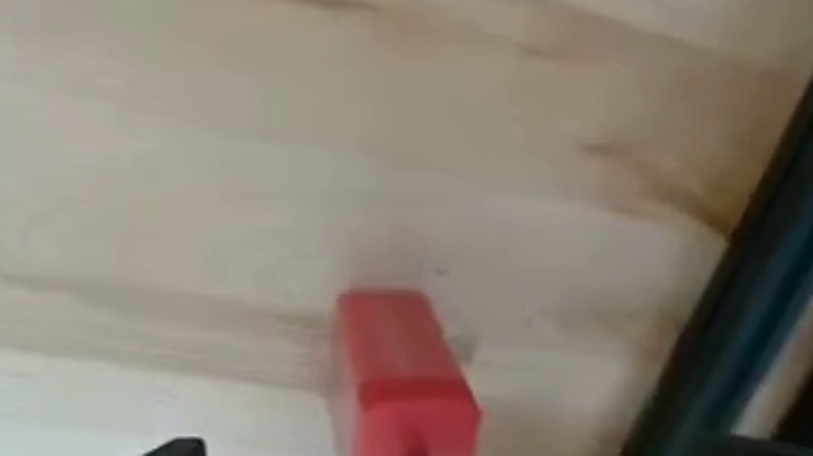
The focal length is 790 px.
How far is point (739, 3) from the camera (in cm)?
19.4
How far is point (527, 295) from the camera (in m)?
0.229
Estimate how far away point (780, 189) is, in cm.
21.4
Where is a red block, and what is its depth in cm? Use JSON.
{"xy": [404, 421], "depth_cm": 18.0}
